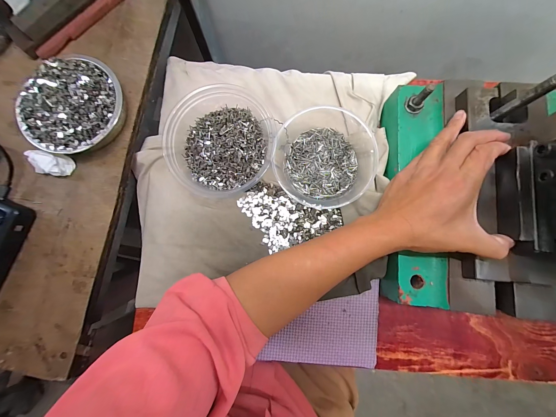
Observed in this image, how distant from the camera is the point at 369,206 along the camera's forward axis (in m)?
0.287

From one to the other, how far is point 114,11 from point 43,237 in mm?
307

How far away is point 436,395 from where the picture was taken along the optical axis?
0.913m

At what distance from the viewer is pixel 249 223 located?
31.1 cm

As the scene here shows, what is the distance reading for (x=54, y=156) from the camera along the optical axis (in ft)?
0.876

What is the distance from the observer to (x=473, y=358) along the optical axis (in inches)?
11.57

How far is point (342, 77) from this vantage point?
1.125 ft

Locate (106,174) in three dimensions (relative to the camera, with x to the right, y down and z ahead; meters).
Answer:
(-0.210, -0.041, 0.290)

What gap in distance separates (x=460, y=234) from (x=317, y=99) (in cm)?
24.6

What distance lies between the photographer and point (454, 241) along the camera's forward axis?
0.695ft

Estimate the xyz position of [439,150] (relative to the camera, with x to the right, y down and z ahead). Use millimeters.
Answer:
(163, -59, 240)

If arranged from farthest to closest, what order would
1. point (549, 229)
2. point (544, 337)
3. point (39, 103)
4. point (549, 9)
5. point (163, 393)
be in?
1. point (549, 9)
2. point (544, 337)
3. point (39, 103)
4. point (549, 229)
5. point (163, 393)

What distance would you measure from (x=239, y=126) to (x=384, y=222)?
0.665 feet

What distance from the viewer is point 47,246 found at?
10.63 inches

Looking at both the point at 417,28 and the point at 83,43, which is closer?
the point at 83,43

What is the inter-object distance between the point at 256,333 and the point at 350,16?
529mm

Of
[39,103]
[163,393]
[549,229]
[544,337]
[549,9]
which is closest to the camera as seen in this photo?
[163,393]

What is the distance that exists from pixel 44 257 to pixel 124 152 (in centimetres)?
14.9

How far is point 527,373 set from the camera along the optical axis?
0.291 m

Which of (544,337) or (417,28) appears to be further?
(417,28)

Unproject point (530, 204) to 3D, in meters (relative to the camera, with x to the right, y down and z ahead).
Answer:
(0.220, -0.004, 0.207)

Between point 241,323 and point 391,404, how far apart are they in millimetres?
1082

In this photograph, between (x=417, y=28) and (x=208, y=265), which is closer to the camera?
(x=208, y=265)
